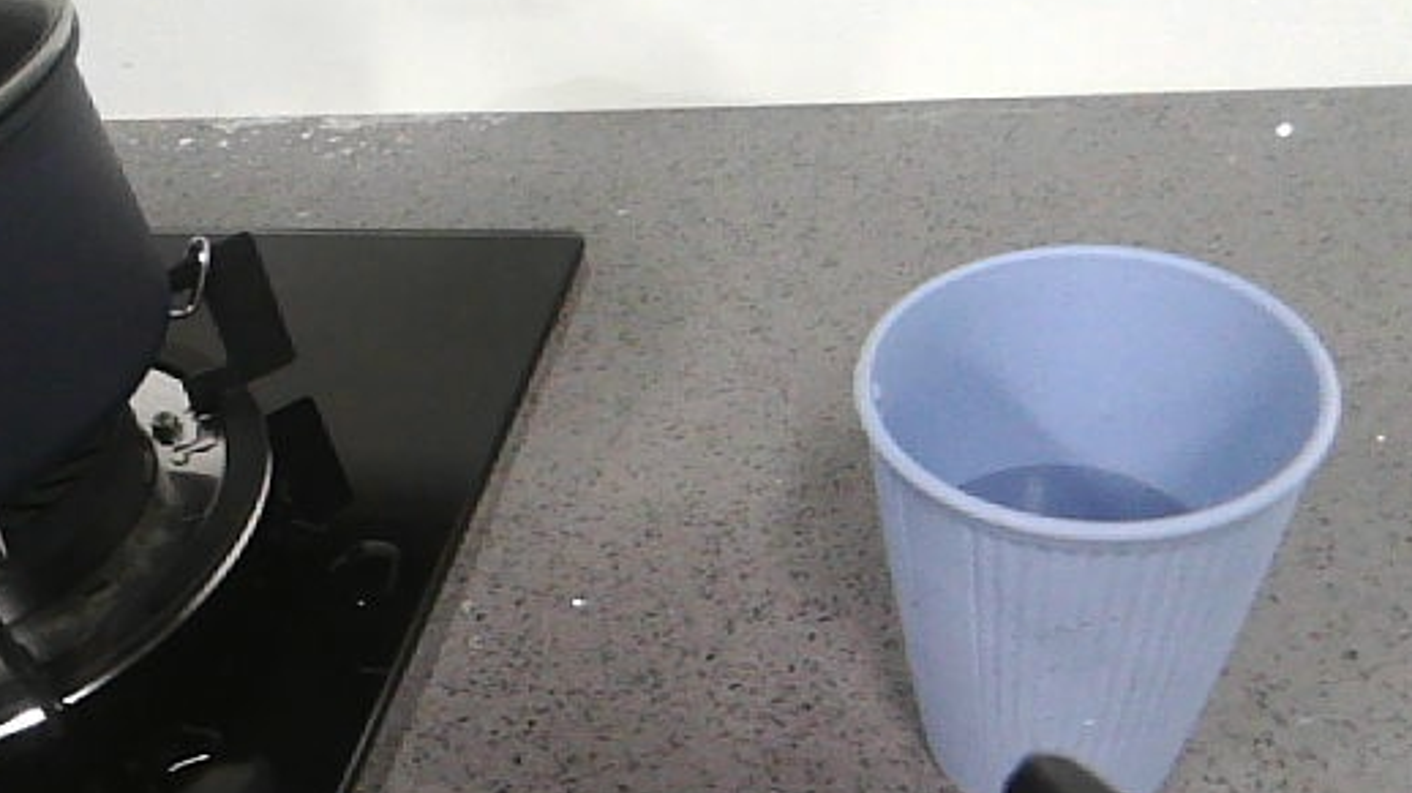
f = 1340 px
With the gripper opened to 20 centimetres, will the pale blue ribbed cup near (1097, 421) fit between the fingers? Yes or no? yes
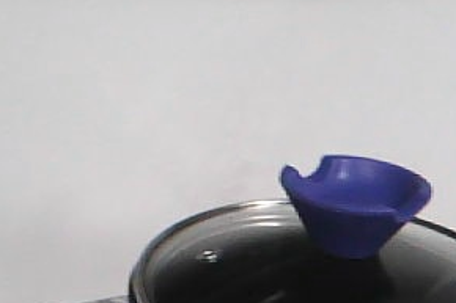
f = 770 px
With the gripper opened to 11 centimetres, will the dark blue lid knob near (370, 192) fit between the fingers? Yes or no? yes
